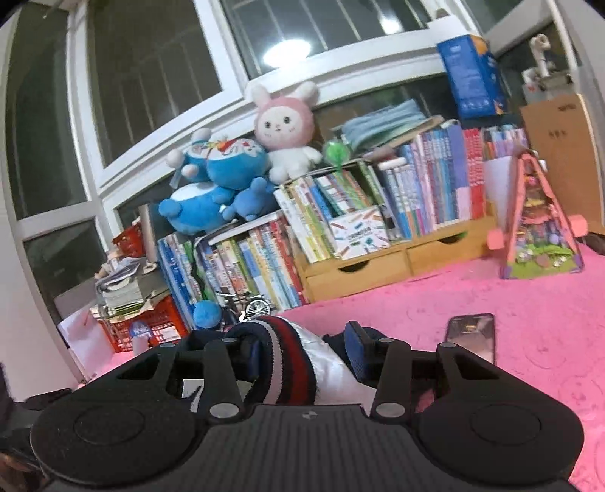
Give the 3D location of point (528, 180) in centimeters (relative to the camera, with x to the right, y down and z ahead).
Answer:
(37.0, -13.8, 35.7)

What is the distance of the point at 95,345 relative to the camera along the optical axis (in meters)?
0.71

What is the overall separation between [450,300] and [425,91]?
590mm

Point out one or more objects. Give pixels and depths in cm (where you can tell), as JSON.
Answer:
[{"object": "pink toy house", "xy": [537, 223], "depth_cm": 38.1}, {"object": "phone", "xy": [473, 337], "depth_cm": 34.4}, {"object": "pink cloth", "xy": [529, 322], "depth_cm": 32.1}, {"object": "striped cuff", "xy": [287, 363]}]

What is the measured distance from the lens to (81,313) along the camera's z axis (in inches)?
27.68

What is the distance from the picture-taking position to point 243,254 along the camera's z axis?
71.2cm

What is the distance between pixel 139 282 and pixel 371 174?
64.1 cm

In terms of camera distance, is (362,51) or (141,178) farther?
(141,178)

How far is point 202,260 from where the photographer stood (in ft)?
2.31

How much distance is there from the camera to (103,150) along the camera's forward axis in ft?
2.73

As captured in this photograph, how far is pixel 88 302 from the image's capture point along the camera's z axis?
2.471ft

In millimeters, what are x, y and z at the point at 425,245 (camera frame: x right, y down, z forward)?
(258, -38, 587)

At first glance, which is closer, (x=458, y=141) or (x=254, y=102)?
(x=458, y=141)

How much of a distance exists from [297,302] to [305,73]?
0.62m

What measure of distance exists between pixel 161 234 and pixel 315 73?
1.986 ft

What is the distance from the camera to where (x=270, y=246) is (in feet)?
2.25

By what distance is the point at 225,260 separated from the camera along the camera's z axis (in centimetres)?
70.7

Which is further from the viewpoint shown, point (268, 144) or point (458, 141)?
point (268, 144)
